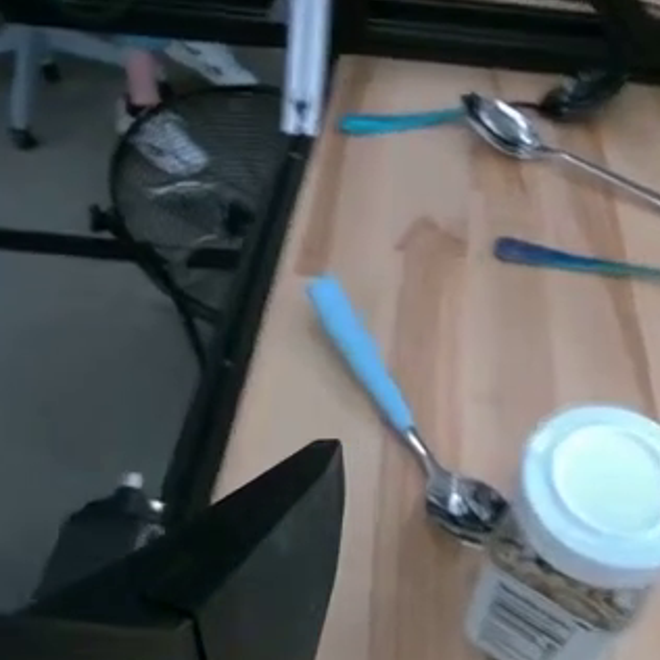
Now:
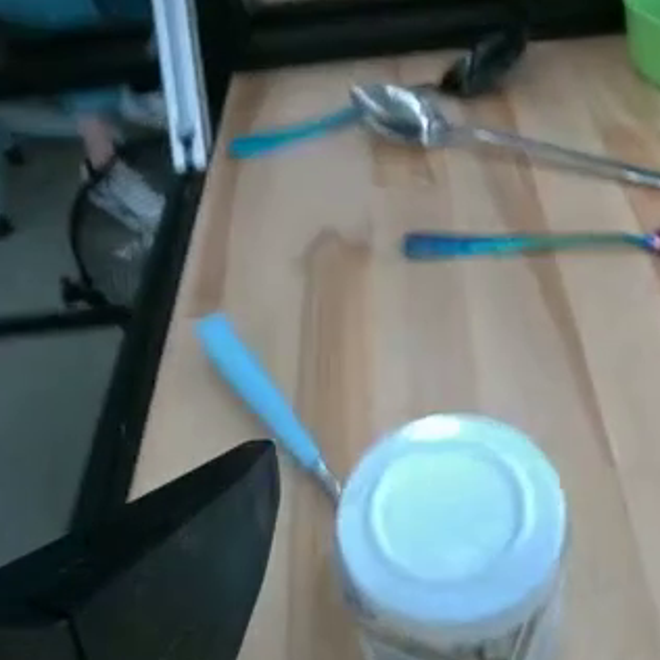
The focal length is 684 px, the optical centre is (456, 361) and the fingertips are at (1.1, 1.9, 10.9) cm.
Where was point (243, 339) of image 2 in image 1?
[350, 303]
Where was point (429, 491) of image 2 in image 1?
[601, 462]
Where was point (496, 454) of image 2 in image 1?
[649, 441]
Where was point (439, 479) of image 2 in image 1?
[608, 453]
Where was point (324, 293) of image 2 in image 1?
[421, 276]
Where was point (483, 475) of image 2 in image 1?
[640, 457]
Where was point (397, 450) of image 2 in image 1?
[575, 422]
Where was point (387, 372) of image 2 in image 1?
[475, 358]
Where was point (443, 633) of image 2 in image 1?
[599, 574]
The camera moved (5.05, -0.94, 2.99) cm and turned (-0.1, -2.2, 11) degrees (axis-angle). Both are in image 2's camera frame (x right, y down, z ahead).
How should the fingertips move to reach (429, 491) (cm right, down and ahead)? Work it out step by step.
Match in image 1: (601, 462)
Lens distortion: small
With the camera's turn undone = (601, 462) rotated by (0.1, 2.2, -11) degrees = (645, 429)
Shift in x = 645 − 429 = 216 px
Pixels from centre = 645 − 456 = 189 px
Depth = (focal length × move right − pixels from centre × move ahead) / shift = (684 × 5.05 − 189 × 2.99) / 216 = (3454.2 − 565.11) / 216 = 2889.09 / 216 = 13.4 cm
Right of the camera = (x − centre x) × depth / focal length = (429 − 456) × 13.4 / 684 = -0.5 cm
Down from the camera = (y − centre y) × depth / focal length = (491 − 361) × 13.4 / 684 = 2.5 cm
From the fingertips = (right, down, depth) − fingertips = (-0.5, 2.5, 13.4) − (1.1, 1.9, 10.9) = (-1.6, 0.6, 2.5) cm
Between the fingers? no
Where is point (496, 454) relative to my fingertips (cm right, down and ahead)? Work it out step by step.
Match in image 1: (649, 441)
Lens distortion: small
With the camera's turn undone = (649, 441) rotated by (0.1, 2.2, -11) degrees = (689, 399)
Shift in x = 689 − 496 = 193 px
Pixels from centre = 689 − 456 = 233 px
Depth = (focal length × move right − pixels from centre × move ahead) / shift = (684 × 5.05 − 233 × 2.99) / 193 = (3454.2 − 696.67) / 193 = 2757.53 / 193 = 14.3 cm
Right of the camera = (x − centre x) × depth / focal length = (496 − 456) × 14.3 / 684 = 0.8 cm
Down from the camera = (y − centre y) × depth / focal length = (454 − 361) × 14.3 / 684 = 1.9 cm
From the fingertips = (right, down, depth) − fingertips = (0.8, 1.9, 14.3) − (1.1, 1.9, 10.9) = (-0.3, 0.0, 3.4) cm
Between the fingers? no
